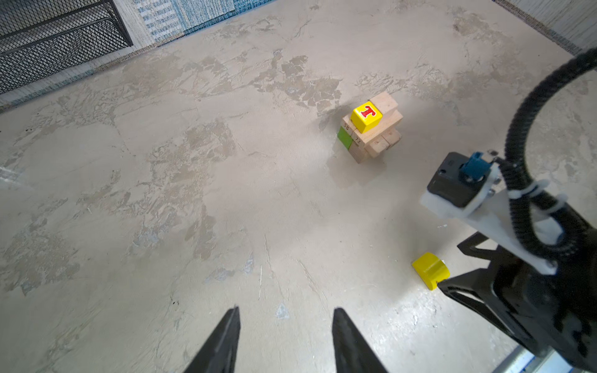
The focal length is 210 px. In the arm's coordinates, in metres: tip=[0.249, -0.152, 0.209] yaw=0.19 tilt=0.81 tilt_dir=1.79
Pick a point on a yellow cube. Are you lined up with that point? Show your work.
Yellow cube: at (367, 116)
Where the gripper would land, going straight down: (289, 273)
Gap right in the image ≈ 0.108 m
Gap up in the image ≈ 0.186 m
Image right, in the arm's axes = (cos(yaw), sin(yaw)) = (cos(0.19), sin(0.19)) = (0.982, 0.189)
Image up, in the arm's axes = (-sin(yaw), cos(yaw)) = (-0.189, 0.982)
Move = gap right × image right + gap up × image up = 0.108 × (0.982, 0.189) + 0.186 × (-0.189, 0.982) = (0.071, 0.203) m
Target = tip + move = (0.249, -0.152) + (0.071, 0.203) = (0.320, 0.051) m
Length of the move = √(0.071² + 0.203²) = 0.215 m
Lined up (within 0.02 m)? 0.215 ≥ 0.02, so no
